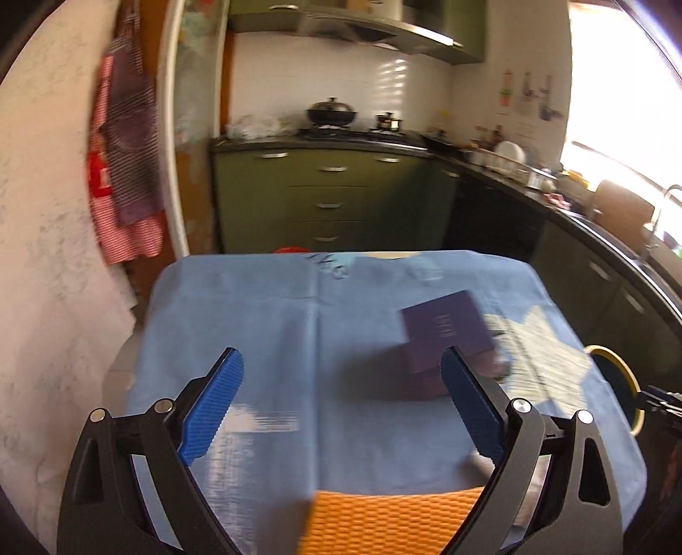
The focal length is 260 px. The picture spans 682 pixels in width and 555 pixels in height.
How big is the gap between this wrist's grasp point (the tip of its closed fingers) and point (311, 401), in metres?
0.112

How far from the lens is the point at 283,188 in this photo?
1357mm

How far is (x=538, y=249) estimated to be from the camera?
0.819 meters

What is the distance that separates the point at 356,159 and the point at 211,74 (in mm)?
964

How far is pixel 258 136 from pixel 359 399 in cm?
157.3

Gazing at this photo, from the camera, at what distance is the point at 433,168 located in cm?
143.5

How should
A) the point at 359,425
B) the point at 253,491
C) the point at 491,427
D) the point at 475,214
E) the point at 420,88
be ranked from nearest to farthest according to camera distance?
the point at 491,427, the point at 253,491, the point at 359,425, the point at 475,214, the point at 420,88

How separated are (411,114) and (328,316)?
80.00 inches

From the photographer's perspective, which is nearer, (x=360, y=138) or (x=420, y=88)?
(x=360, y=138)

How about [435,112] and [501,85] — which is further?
[435,112]

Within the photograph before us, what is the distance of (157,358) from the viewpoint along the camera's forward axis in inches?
8.72

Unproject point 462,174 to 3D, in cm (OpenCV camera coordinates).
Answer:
(66.4, -57.3, 120.2)

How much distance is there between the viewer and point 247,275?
0.332m

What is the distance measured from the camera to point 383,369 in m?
0.249

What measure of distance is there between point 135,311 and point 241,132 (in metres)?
1.123

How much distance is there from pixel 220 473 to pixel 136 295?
3.738ft

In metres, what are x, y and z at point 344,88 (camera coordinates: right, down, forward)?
(0.045, -1.376, 1.500)

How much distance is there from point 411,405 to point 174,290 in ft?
1.025

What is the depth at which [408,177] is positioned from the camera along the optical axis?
1.479 metres

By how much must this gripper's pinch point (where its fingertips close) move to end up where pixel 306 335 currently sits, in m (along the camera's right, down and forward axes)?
(-0.033, 0.022, 0.145)

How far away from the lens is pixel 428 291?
1.148ft

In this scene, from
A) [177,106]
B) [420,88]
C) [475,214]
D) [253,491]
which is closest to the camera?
[253,491]

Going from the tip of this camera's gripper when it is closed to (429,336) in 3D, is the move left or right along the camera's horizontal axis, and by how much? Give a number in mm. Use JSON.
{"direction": "right", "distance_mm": 81}

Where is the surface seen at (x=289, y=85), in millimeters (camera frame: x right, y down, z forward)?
(-329, -1345, 1404)

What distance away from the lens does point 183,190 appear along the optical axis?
0.804m

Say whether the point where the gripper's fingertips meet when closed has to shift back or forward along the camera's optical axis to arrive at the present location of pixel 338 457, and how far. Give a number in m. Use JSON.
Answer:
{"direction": "forward", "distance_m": 0.043}

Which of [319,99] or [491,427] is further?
[319,99]
